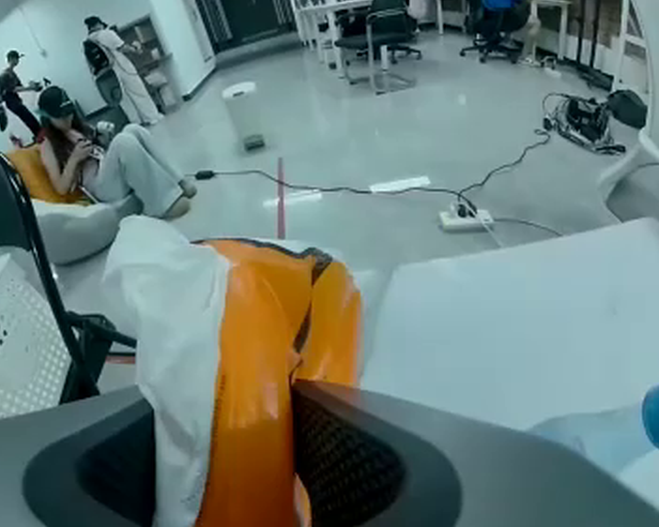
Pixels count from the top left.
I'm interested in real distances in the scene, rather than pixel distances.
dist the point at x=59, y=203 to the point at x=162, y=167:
0.620 metres
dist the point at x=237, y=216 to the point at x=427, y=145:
1.104 metres
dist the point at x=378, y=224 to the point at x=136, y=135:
1.245 metres
